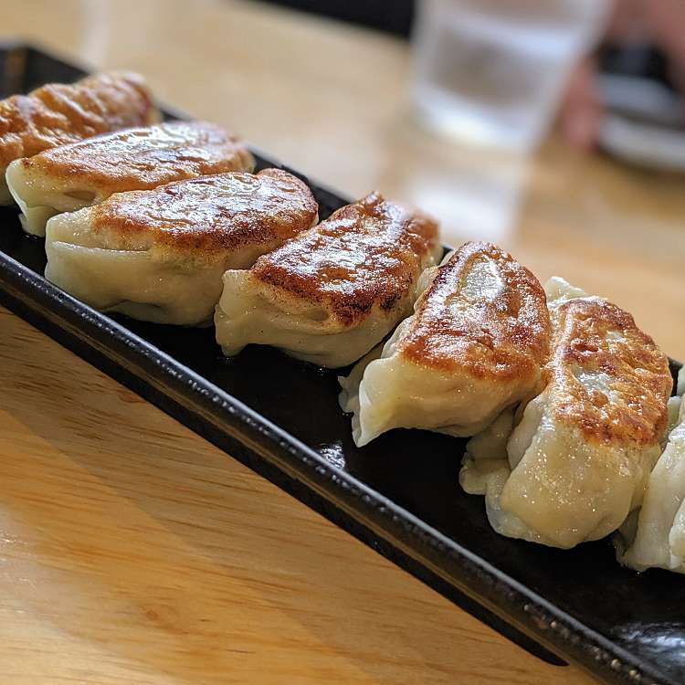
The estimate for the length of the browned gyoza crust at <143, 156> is 68 millimetres.
